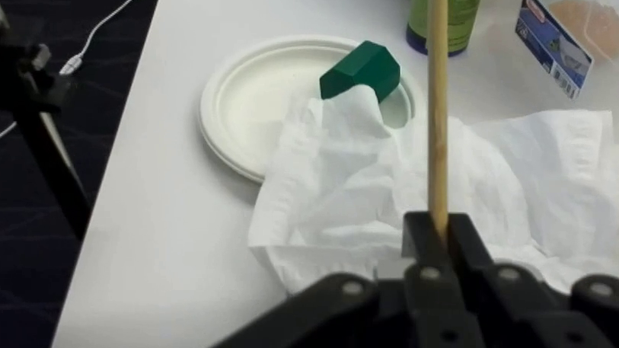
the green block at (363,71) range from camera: 36.0 cm
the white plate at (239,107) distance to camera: 38.1 cm
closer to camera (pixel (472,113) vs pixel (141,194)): pixel (141,194)
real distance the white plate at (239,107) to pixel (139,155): 7.3 cm
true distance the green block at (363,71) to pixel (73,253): 105.8 cm
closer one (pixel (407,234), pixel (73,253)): pixel (407,234)
